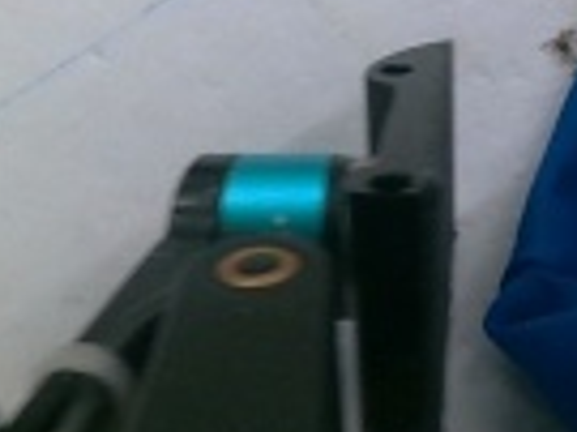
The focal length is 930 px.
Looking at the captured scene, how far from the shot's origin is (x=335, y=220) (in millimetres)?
81

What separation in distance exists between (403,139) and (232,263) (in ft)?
0.057

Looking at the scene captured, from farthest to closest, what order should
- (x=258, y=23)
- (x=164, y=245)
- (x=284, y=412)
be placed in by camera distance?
(x=258, y=23) → (x=164, y=245) → (x=284, y=412)

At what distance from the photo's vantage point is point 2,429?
0.066 metres

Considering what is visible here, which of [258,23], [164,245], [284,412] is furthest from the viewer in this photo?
[258,23]

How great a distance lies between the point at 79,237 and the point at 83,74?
0.070ft

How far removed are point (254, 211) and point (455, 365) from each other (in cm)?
3.6

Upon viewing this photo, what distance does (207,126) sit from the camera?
0.119m

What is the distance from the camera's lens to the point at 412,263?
0.073 m

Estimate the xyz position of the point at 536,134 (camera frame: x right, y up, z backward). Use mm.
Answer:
(31, 10, -114)

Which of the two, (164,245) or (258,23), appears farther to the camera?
(258,23)

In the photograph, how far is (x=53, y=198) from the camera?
117mm

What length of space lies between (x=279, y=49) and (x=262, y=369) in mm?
67

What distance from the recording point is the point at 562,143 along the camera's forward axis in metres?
0.101

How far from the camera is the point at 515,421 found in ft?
0.338

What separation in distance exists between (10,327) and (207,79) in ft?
0.119

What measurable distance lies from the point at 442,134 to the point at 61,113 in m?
0.058

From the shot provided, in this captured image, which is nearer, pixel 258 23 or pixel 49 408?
pixel 49 408

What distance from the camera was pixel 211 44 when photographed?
12.3 centimetres

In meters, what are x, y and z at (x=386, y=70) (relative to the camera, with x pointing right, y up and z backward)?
(0.010, 0.014, -0.092)

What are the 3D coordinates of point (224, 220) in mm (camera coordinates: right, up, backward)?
(-5, 0, -83)

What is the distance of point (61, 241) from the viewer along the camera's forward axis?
0.115 m
